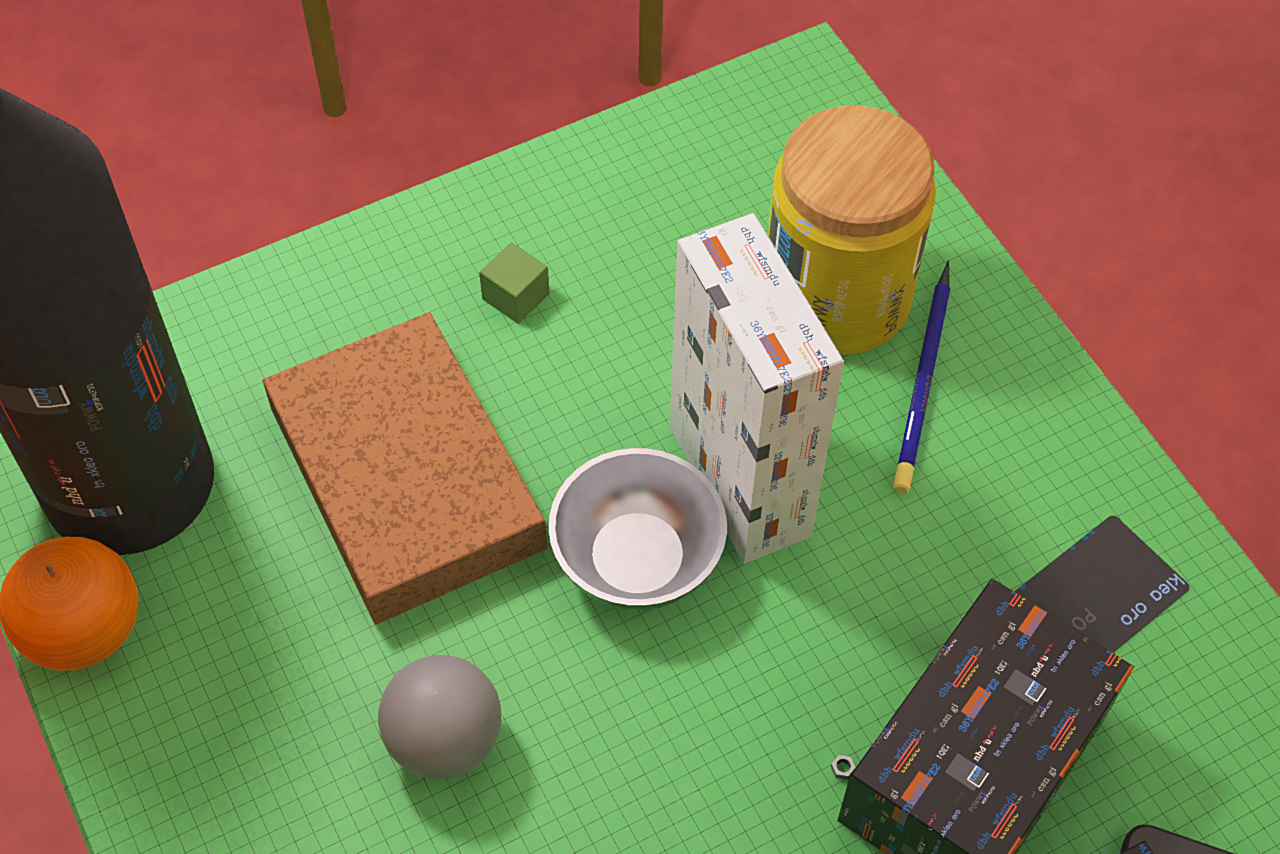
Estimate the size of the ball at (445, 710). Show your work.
Actual size ≈ 5.5 cm
Endpoints: (396, 760), (483, 673)
Size in the image = √((483 - 396)² + (760 - 673)²) = 123 px
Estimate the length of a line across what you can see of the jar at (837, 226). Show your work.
Actual size ≈ 7.9 cm
Endpoints: (770, 211), (924, 246)
Size in the image = √((924 - 770)² + (246 - 211)²) = 158 px
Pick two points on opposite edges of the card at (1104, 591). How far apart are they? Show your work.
Actual size ≈ 5.3 cm
Endpoints: (1069, 548), (1137, 631)
Size in the image = √((1137 - 1069)² + (631 - 548)²) = 107 px
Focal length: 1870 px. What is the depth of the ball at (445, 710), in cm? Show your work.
Distance = focal length · actual size / size in the image = 1870 · 5.5 / 123 = 83.6 cm
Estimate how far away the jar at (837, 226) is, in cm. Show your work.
Distance = focal length · actual size / size in the image = 1870 · 7.9 / 158 = 93.5 cm
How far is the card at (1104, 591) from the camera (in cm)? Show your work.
Distance = focal length · actual size / size in the image = 1870 · 5.3 / 107 = 92.6 cm
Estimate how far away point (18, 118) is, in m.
0.723
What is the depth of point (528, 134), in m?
2.215
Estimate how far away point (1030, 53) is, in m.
2.289
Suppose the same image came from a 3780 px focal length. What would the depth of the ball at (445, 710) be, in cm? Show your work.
Distance = focal length · actual size / size in the image = 3780 · 5.5 / 123 = 169.0 cm
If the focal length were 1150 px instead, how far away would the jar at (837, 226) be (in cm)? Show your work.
Distance = focal length · actual size / size in the image = 1150 · 7.9 / 158 = 57.5 cm
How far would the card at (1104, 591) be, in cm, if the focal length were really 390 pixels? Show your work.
Distance = focal length · actual size / size in the image = 390 · 5.3 / 107 = 19.3 cm
